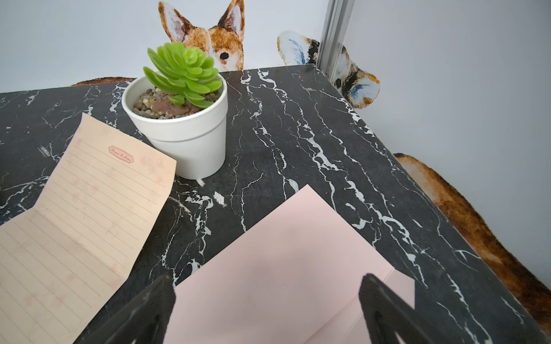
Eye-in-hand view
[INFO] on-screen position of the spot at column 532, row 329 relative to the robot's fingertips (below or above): below
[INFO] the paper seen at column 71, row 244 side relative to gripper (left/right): left
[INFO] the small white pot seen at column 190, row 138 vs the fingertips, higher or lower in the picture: higher
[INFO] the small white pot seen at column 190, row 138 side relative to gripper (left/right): left
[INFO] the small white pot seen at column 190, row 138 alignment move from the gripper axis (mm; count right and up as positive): -69, 39
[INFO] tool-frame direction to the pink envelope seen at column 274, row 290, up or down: down
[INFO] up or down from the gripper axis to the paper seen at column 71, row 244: down
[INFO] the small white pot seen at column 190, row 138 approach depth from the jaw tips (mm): 101
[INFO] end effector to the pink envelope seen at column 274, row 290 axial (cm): 4
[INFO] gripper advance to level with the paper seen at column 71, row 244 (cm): 7
